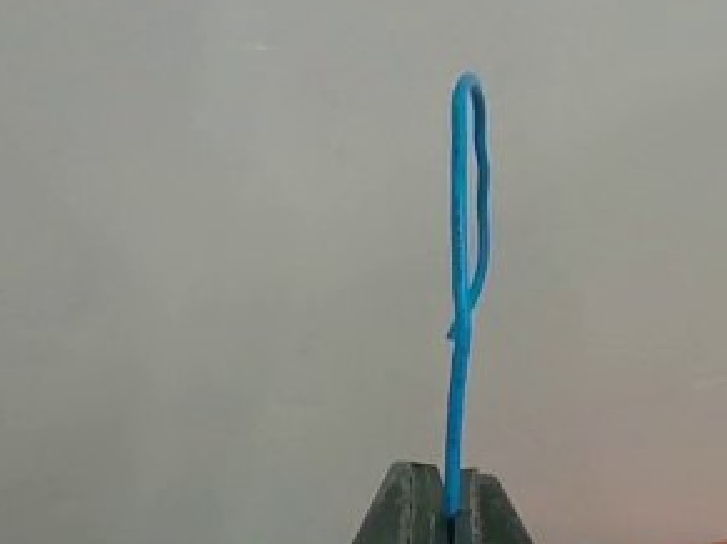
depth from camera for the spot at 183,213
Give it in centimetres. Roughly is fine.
30

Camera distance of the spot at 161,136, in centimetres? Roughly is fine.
28

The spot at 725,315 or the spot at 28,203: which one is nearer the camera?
spot at 28,203

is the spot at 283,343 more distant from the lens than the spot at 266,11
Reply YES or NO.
YES

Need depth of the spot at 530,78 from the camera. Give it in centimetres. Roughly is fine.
28

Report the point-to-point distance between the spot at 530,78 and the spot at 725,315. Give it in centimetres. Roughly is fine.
15

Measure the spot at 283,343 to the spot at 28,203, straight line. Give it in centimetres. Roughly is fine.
10

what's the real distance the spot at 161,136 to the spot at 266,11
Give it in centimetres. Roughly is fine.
5

